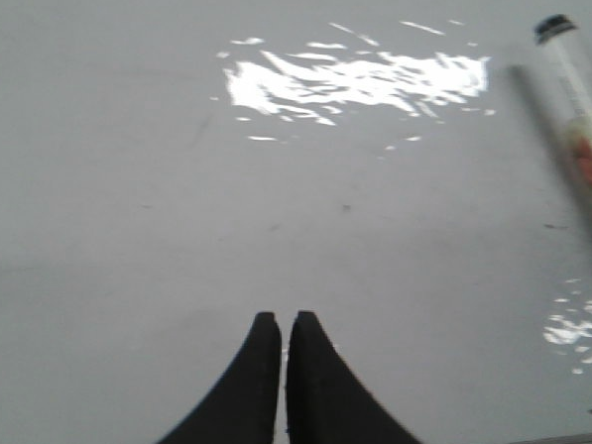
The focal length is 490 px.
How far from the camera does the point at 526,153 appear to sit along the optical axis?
8.60 inches

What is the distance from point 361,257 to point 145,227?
8.6 centimetres

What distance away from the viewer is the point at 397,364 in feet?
0.629

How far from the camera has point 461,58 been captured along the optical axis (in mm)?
223

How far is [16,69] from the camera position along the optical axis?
0.619ft

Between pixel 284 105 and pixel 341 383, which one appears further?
pixel 284 105

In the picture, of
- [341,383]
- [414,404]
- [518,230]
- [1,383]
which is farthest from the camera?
[518,230]

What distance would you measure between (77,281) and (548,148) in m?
0.204

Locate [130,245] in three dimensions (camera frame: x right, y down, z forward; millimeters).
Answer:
(-62, 9, 184)

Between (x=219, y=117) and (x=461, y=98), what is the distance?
0.108 metres

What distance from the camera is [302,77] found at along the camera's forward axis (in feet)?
0.684

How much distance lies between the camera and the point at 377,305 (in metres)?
0.195

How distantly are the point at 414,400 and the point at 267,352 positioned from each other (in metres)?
0.119

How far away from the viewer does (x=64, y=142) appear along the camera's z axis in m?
0.187

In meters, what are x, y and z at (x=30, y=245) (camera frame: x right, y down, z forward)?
(-0.097, 0.008, 0.178)

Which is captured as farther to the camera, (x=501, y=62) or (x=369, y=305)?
(x=501, y=62)

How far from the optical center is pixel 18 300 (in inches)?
6.87

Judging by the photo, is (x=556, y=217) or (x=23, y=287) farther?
(x=556, y=217)

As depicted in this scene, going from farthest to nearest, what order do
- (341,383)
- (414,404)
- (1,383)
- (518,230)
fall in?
(518,230), (414,404), (1,383), (341,383)

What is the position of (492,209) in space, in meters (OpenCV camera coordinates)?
(0.083, -0.005, 0.210)

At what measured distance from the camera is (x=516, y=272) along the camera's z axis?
207 mm

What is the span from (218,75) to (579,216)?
0.547 feet
